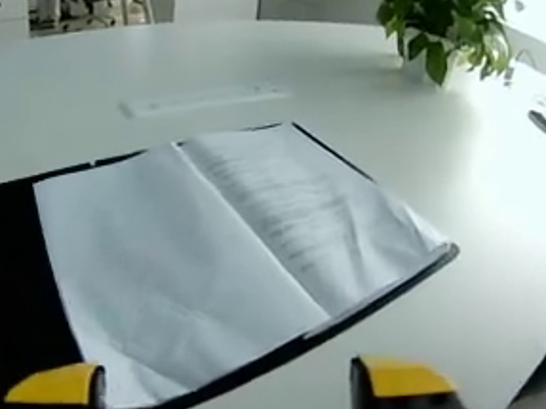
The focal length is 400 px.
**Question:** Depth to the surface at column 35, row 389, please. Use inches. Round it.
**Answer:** about 3 inches

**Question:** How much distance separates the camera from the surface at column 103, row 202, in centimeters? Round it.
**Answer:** about 39 centimeters

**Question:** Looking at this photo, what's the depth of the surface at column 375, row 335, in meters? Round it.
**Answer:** about 0.31 meters

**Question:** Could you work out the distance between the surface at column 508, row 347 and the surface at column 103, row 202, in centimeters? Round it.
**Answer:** about 43 centimeters

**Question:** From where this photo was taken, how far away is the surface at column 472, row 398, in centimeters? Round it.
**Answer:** about 27 centimeters

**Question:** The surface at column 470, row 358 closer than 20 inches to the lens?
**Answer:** yes

